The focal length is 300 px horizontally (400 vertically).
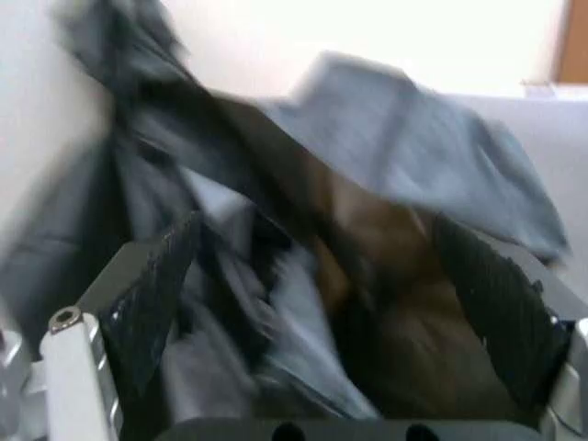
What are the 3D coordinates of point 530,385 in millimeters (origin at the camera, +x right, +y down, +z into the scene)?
(61, 32, 76)

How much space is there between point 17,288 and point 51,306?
20mm

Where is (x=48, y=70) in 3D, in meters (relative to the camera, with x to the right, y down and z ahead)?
(-0.197, -0.090, 0.234)

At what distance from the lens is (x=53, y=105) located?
9.46 inches

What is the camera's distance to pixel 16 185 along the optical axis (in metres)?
0.235

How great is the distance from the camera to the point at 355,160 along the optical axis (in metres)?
0.183

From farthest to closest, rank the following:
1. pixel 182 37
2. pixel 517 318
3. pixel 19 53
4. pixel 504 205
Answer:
pixel 182 37 → pixel 19 53 → pixel 504 205 → pixel 517 318

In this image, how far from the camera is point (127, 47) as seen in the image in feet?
0.758

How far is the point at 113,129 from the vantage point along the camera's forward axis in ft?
0.777

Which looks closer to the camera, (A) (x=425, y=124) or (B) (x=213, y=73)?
(A) (x=425, y=124)

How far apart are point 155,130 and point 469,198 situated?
0.238m

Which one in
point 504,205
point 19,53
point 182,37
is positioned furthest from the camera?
point 182,37

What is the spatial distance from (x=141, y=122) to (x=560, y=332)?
27.2 cm

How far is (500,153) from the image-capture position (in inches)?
6.37

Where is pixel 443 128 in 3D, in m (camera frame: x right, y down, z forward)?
(0.085, -0.040, 0.170)

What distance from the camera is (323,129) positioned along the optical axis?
0.214 metres

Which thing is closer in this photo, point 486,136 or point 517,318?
point 517,318

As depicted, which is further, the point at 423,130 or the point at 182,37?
the point at 182,37

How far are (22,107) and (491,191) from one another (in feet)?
1.089

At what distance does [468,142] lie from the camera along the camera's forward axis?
16.7 centimetres

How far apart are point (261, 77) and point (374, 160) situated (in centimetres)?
23.1

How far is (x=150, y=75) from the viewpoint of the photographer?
0.244 meters

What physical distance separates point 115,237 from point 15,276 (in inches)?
2.37
